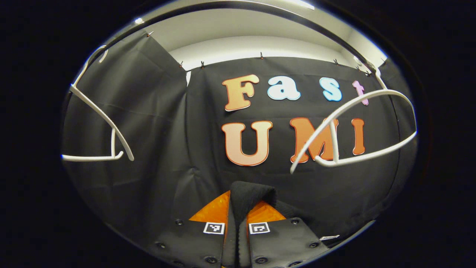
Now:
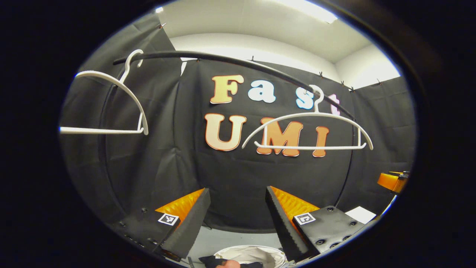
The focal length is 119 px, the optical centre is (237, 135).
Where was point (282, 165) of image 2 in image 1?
[321, 172]
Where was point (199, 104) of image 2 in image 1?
[213, 114]
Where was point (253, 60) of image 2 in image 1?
[262, 56]
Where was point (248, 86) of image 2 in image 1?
[266, 85]
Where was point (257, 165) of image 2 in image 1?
[293, 177]
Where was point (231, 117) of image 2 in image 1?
[253, 124]
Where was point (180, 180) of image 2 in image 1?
[202, 202]
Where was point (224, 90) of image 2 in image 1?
[238, 93]
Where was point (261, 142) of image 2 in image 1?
[294, 149]
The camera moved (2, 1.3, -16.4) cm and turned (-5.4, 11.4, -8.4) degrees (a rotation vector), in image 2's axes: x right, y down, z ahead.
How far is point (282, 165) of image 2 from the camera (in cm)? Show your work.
In image 1: (321, 172)
Lens distortion: too large to triangulate
Depth ≈ 85.9 cm
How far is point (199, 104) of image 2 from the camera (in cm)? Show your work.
In image 1: (213, 114)
Lens distortion: too large to triangulate
Depth ≈ 90.1 cm
